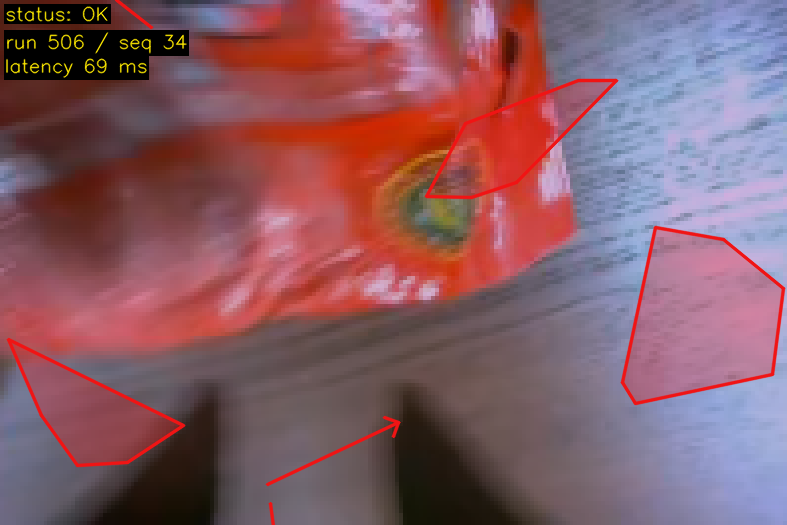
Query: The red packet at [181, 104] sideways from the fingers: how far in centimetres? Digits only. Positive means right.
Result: -1.8
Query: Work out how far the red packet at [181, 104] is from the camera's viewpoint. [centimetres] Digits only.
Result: 9.0
